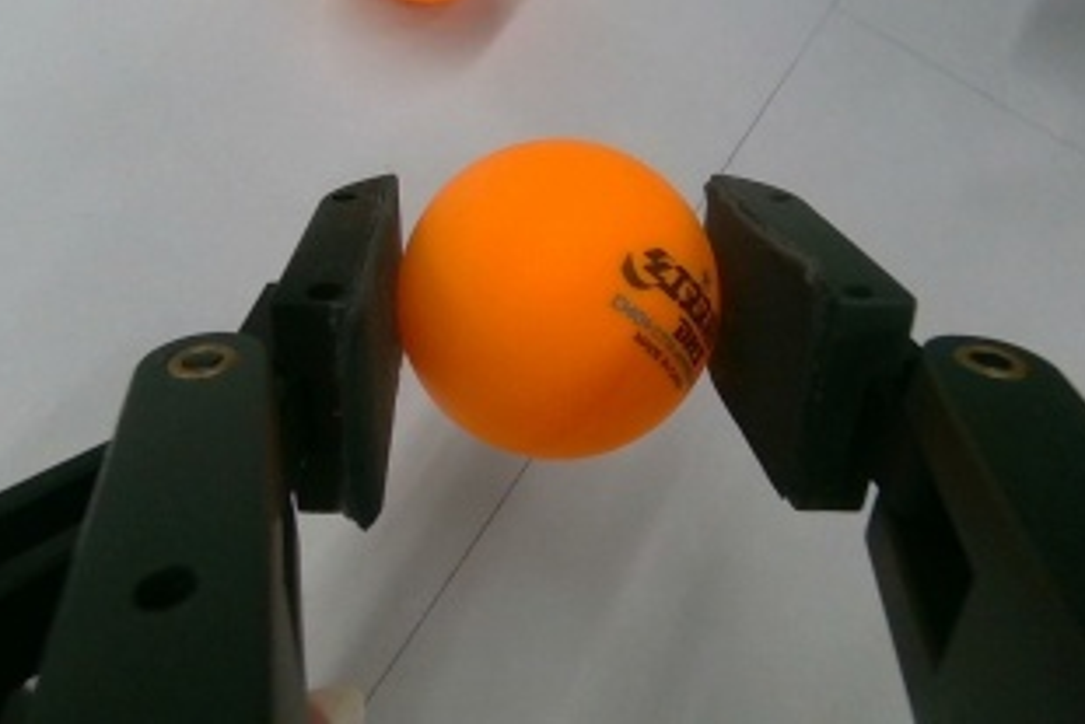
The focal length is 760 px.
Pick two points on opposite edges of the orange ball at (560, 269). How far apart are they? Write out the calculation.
True size ≈ 3.5 cm
Opposite edges: (560, 141), (560, 456)
Size in the image = 456 − 141 = 315 px
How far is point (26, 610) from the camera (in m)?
0.066
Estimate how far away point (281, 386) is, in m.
0.080
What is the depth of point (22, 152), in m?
0.157
